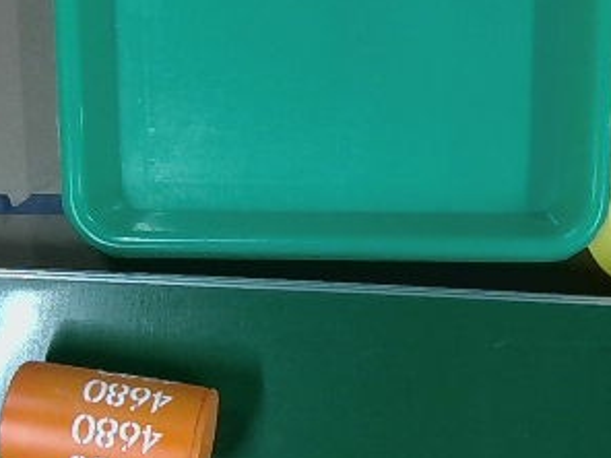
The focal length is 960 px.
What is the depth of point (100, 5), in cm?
44.5
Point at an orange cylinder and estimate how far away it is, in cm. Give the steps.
Location: (116, 430)
Edges: (3, 410), (211, 445)
Apparent size = sqrt((211 - 3)^2 + (445 - 410)^2) = 211 px
Actual size: about 8.6 cm
Distance from the camera = focal length * actual size / apparent size = 960 * 8.6 / 211 = 39.1 cm
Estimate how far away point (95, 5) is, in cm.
44.3
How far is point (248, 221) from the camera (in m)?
0.460
